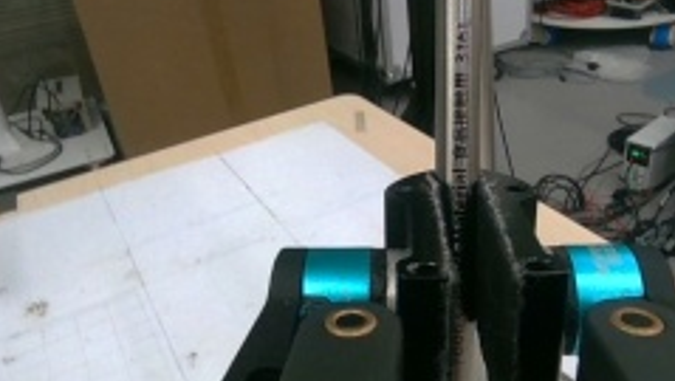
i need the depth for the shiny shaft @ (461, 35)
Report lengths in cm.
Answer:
9.8 centimeters.
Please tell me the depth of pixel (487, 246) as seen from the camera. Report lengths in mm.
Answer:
91 millimeters.
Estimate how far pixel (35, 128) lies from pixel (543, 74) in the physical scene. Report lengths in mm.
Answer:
1987 millimeters.
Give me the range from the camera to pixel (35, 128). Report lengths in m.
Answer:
2.301 meters.
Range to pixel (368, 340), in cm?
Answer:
6.5 centimeters.
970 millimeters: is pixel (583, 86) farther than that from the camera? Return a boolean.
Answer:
True
